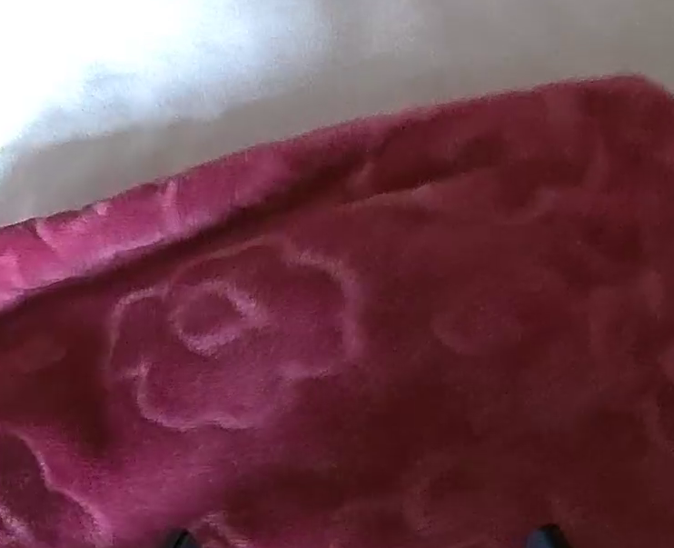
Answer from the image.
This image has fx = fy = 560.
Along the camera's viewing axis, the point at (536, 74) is 30.3 centimetres out.
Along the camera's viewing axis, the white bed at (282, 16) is 34.2 centimetres out.
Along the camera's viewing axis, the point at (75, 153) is 32.5 centimetres out.
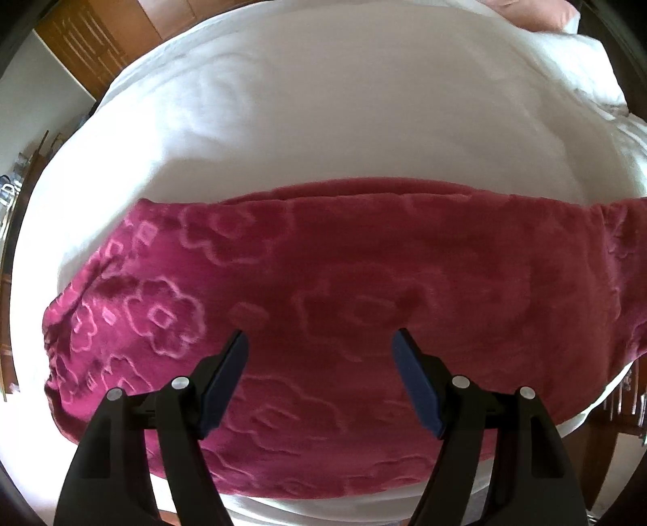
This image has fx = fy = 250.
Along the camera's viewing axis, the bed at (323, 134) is 23.1 centimetres out.
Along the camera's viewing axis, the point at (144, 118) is 27.4 centimetres out.
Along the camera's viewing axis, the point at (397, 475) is 18.7 centimetres out.
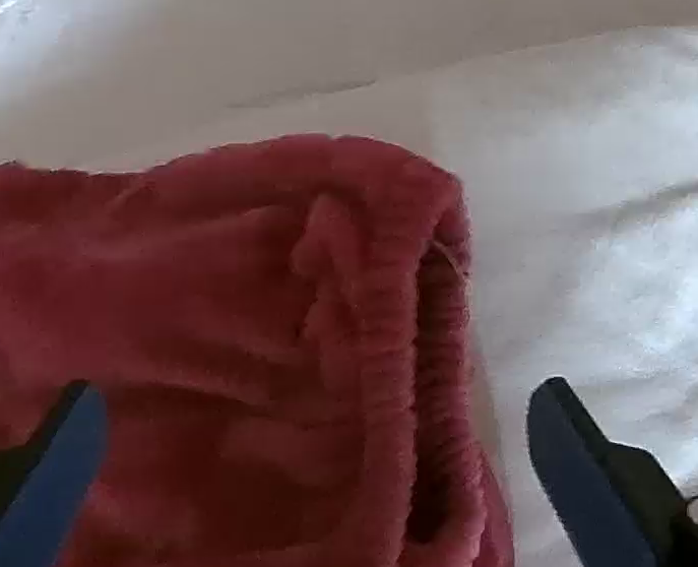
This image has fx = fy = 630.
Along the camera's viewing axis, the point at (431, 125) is 41.5 centimetres out.
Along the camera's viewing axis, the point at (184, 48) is 65.5 centimetres out.
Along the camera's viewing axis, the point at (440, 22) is 55.5 centimetres out.
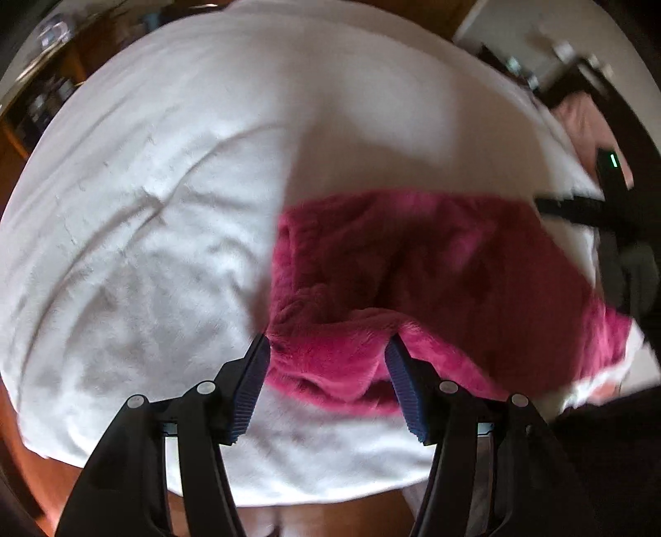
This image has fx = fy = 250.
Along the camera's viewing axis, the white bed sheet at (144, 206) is 19.6 centimetres out.
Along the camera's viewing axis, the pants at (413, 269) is 21.0 centimetres out.
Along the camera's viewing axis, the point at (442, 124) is 29.8 centimetres out.
